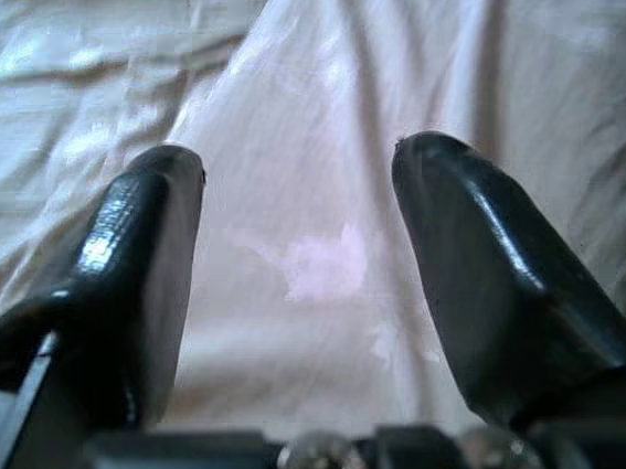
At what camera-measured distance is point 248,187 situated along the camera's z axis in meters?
0.284

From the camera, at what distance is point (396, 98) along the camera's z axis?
30.1 centimetres

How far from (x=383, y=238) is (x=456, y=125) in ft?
0.308

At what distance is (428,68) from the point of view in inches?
12.23

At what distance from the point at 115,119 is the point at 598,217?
469 mm

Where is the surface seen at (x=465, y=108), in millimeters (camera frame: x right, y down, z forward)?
(97, -80, 282)

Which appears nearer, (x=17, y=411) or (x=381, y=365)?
(x=17, y=411)

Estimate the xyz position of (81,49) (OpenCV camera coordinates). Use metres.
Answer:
(-0.298, -0.239, 0.551)

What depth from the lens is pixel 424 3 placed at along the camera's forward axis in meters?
0.352

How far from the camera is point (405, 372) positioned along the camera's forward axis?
0.657 ft

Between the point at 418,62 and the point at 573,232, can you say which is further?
the point at 418,62

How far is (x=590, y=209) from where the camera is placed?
236mm

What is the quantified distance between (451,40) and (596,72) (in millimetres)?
97

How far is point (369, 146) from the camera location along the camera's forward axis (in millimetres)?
282

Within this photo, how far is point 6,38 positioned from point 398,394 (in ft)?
2.257

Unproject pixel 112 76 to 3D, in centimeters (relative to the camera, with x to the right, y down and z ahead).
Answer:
(-24.4, -19.2, 52.2)

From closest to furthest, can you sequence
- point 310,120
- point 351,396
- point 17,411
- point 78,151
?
point 17,411 → point 351,396 → point 310,120 → point 78,151

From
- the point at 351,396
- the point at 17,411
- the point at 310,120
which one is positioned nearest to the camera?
the point at 17,411

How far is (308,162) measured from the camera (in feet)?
0.934

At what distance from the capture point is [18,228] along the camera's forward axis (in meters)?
0.413

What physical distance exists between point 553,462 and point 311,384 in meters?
0.159

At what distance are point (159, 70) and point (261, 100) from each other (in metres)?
0.258
